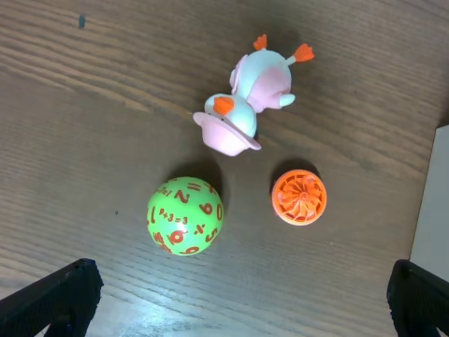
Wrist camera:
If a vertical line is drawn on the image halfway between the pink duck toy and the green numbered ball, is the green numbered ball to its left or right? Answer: left
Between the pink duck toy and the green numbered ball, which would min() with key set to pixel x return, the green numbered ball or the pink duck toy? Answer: the green numbered ball
